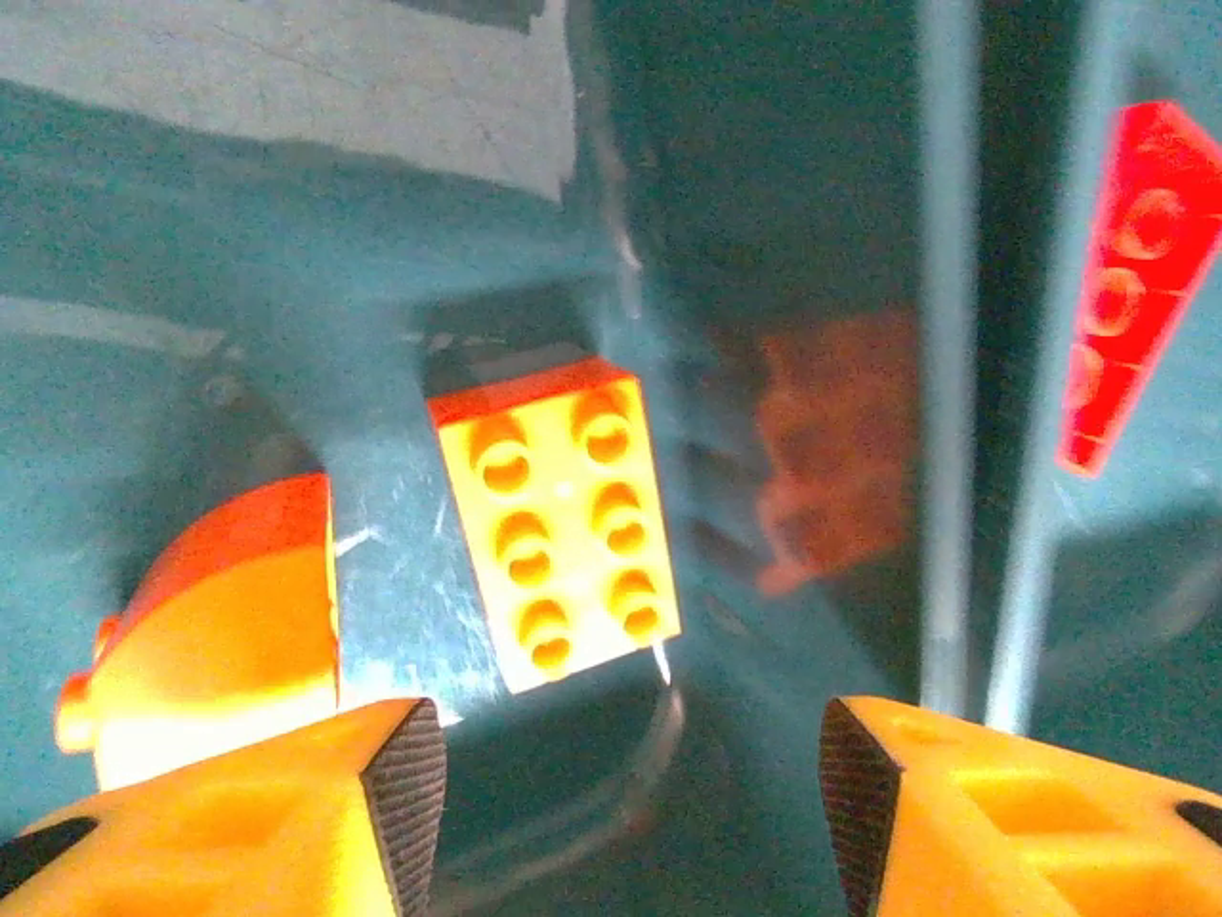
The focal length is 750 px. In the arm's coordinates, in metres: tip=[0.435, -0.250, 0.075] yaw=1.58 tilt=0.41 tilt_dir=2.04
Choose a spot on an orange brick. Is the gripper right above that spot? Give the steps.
Orange brick: at (556, 522)
Spot straight below the gripper: (559, 621)
Gap right in the image: about 0.000 m
Gap up in the image: about 0.017 m
Image right, in the arm's axes = (cos(yaw), sin(yaw)) = (cos(1.58), sin(1.58)) = (-0.009, 1.000)
Image up, in the arm's axes = (-sin(yaw), cos(yaw)) = (-1.000, -0.009)
Move = gap right * image right + gap up * image up = 0.000 * (-0.009, 1.000) + 0.017 * (-1.000, -0.009) = (-0.017, 0.000) m
Target = tip + move = (0.435, -0.250) + (-0.017, 0.000) = (0.418, -0.250) m
Distance to move = sqrt((-0.017)^2 + 0.000^2) = 0.017 m
Lined up (within 0.02 m)? 0.017 < 0.02, so yes
